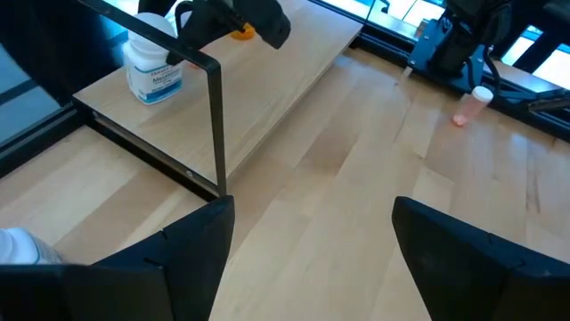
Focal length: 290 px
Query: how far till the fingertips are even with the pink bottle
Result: 33.6 cm
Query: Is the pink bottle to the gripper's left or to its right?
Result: Right
